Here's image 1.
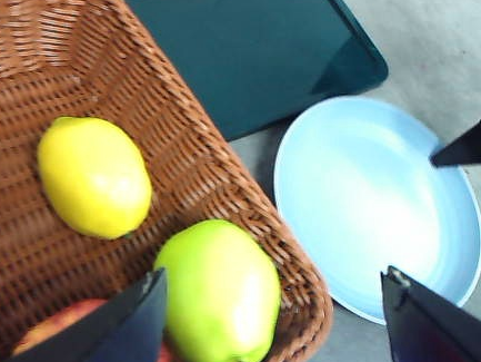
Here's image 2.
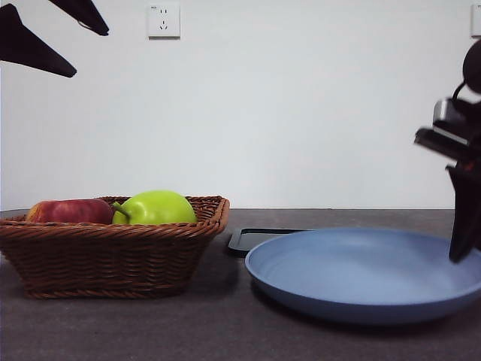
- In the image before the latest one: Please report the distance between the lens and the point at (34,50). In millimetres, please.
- The depth of the point at (34,50) is 363mm.
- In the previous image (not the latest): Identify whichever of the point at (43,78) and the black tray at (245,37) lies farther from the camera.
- For the point at (43,78) versus the black tray at (245,37), the deeper object is the black tray at (245,37).
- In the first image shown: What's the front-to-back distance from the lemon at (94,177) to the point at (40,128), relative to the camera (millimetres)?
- The depth of the point at (40,128) minus the depth of the lemon at (94,177) comes out to 62mm.
